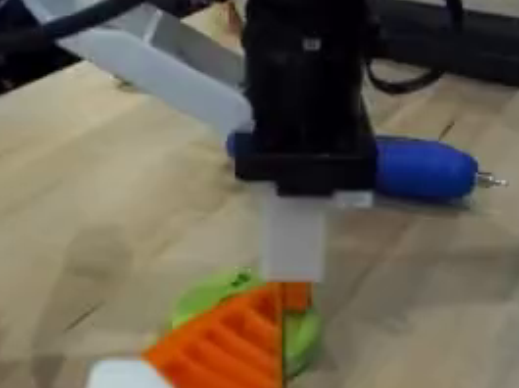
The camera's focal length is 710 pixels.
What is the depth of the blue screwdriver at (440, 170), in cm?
55.1
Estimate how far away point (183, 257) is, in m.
0.505
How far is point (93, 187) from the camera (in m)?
0.583
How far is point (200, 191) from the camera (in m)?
0.583
